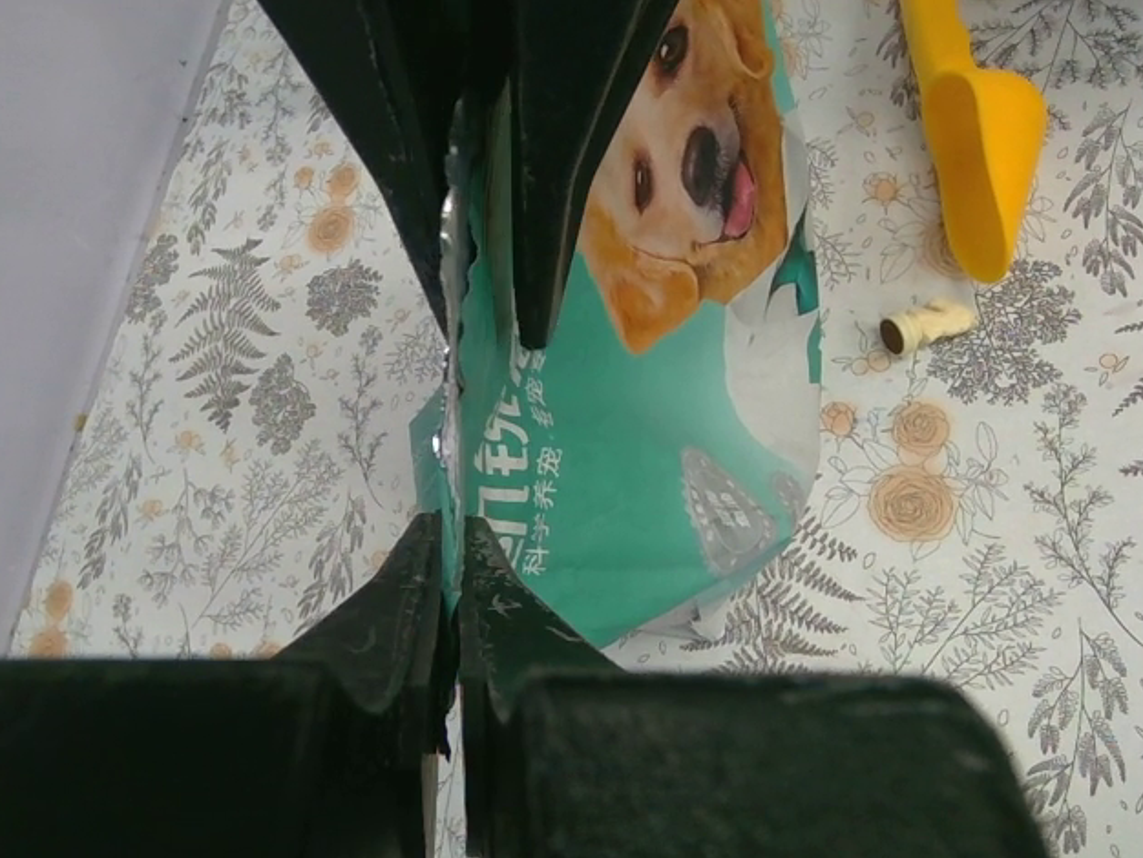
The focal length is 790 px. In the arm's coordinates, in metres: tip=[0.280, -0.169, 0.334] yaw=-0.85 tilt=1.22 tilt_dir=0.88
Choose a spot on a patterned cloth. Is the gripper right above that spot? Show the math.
Patterned cloth: at (983, 565)
Where the gripper would land: (685, 638)
Gap right in the image ≈ 0.147 m
Gap up in the image ≈ 0.032 m
Image right, in the arm's axes = (cos(yaw), sin(yaw)) = (cos(-0.85), sin(-0.85)) = (0.660, -0.751)
Image up, in the arm's axes = (-sin(yaw), cos(yaw)) = (0.751, 0.660)
Move = gap right * image right + gap up * image up = 0.147 * (0.660, -0.751) + 0.032 * (0.751, 0.660) = (0.121, -0.089) m
Goal = tip + move = (0.280, -0.169) + (0.121, -0.089) = (0.401, -0.258) m
Distance to move = sqrt(0.121^2 + (-0.089)^2) = 0.150 m
Lined up (within 0.02 m)? 0.150 >= 0.02, so no
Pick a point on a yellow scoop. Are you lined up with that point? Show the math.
Yellow scoop: at (983, 106)
Where the gripper would land: (685, 638)
Gap right in the image ≈ 0.173 m
Gap up in the image ≈ 0.245 m
Image right, in the arm's axes = (cos(yaw), sin(yaw)) = (cos(-0.85), sin(-0.85)) = (0.660, -0.751)
Image up, in the arm's axes = (-sin(yaw), cos(yaw)) = (0.751, 0.660)
Move = gap right * image right + gap up * image up = 0.173 * (0.660, -0.751) + 0.245 * (0.751, 0.660) = (0.298, 0.032) m
Goal = tip + move = (0.280, -0.169) + (0.298, 0.032) = (0.578, -0.137) m
Distance to move = sqrt(0.298^2 + 0.032^2) = 0.300 m
Lined up (within 0.02 m)? 0.300 >= 0.02, so no
